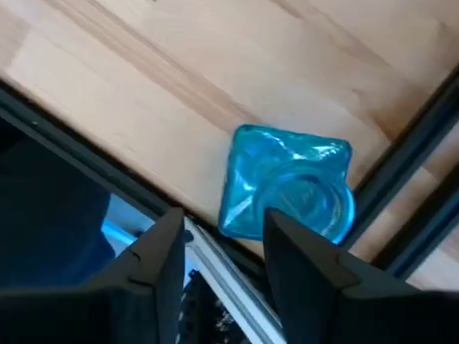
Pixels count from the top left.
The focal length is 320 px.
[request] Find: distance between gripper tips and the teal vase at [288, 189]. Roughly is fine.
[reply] about 66 mm
